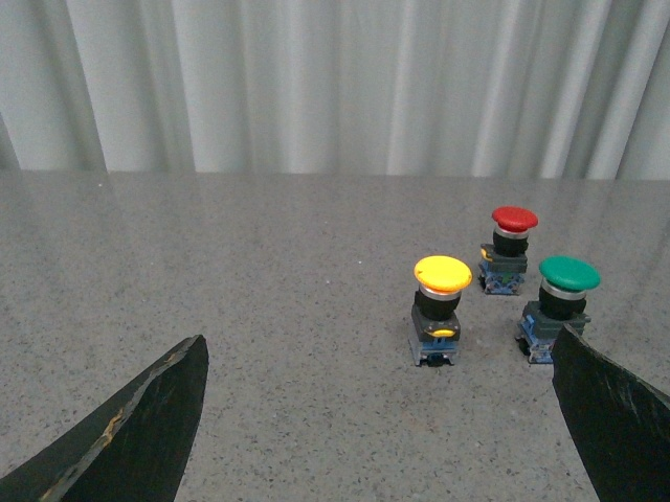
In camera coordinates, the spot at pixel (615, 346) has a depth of 0.327 metres.
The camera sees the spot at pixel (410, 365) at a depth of 0.307 metres.
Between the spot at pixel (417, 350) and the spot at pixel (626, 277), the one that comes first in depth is the spot at pixel (417, 350).
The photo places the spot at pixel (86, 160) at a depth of 0.709 metres.
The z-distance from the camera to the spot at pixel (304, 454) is 0.242 metres.
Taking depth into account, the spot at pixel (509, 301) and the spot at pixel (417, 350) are 0.128 metres apart.
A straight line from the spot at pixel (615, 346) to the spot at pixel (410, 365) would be 0.167 metres long.
